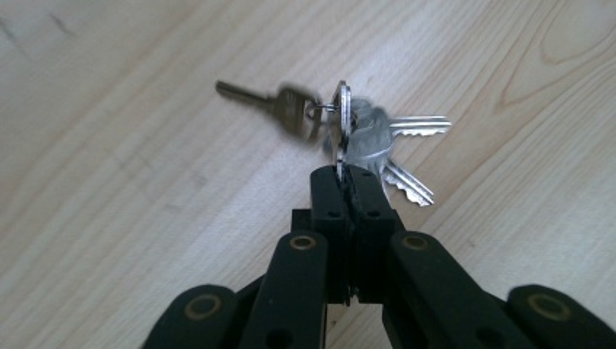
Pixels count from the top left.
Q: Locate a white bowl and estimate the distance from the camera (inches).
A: Not in this picture
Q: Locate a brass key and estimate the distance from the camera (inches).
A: x=270, y=103, 5.4 inches
